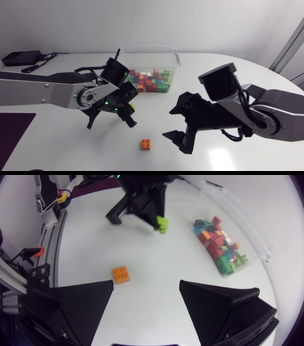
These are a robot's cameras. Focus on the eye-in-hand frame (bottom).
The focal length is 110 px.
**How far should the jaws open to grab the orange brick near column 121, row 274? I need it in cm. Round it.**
3cm.

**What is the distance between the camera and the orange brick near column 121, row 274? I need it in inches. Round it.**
9in.

